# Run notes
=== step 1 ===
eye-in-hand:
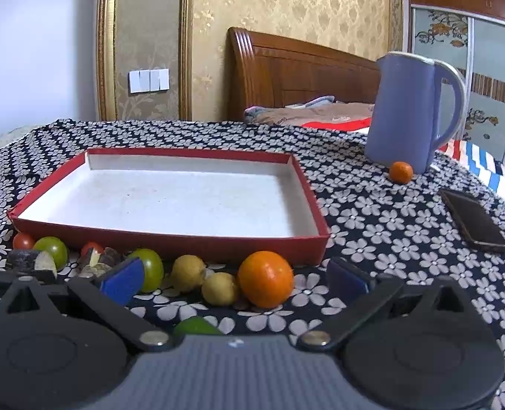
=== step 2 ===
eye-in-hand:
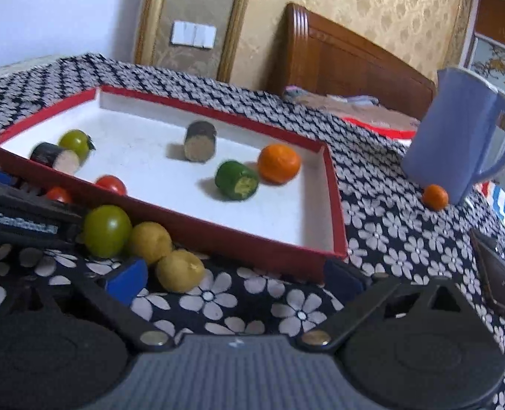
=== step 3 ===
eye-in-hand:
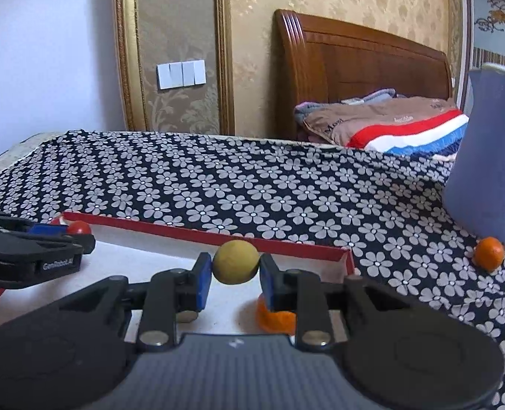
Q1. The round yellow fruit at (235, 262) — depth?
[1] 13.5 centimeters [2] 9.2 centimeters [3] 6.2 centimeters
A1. [1] 13.5 centimeters

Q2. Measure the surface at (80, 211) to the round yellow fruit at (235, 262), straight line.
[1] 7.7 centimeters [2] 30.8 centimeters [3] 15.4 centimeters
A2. [2] 30.8 centimeters

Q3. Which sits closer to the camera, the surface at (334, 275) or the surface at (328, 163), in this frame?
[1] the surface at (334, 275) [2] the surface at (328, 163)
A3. [1] the surface at (334, 275)

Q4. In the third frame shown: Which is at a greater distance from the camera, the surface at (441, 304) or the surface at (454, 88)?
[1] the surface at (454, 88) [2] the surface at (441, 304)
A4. [1] the surface at (454, 88)

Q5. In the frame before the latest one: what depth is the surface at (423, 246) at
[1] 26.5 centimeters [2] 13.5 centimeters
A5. [1] 26.5 centimeters

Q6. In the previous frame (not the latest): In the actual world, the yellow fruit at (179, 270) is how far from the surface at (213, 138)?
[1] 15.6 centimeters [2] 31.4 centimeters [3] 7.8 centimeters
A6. [1] 15.6 centimeters

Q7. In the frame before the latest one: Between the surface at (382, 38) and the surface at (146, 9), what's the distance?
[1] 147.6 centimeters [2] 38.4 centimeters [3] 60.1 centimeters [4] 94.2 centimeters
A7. [1] 147.6 centimeters

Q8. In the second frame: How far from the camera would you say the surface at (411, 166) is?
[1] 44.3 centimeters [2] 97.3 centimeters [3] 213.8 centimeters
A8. [1] 44.3 centimeters

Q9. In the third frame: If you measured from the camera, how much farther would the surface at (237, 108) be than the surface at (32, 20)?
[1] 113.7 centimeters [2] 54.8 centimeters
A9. [2] 54.8 centimeters

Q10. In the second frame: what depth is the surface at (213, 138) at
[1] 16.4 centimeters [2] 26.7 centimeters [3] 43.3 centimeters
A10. [2] 26.7 centimeters

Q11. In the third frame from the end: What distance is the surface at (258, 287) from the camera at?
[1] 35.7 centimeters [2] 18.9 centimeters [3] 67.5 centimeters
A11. [2] 18.9 centimeters

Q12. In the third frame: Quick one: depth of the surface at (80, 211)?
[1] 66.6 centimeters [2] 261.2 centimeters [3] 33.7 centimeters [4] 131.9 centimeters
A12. [3] 33.7 centimeters

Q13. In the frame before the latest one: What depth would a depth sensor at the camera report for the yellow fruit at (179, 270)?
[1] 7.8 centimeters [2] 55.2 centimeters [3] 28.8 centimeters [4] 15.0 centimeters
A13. [4] 15.0 centimeters

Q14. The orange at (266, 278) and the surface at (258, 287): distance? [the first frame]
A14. 0.8 centimeters

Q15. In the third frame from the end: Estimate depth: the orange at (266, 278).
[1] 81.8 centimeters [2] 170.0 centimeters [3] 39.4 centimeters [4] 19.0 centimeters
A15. [4] 19.0 centimeters

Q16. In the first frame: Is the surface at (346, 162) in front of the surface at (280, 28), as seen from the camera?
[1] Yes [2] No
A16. [1] Yes

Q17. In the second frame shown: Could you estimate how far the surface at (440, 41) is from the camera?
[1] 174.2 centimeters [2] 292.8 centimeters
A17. [1] 174.2 centimeters

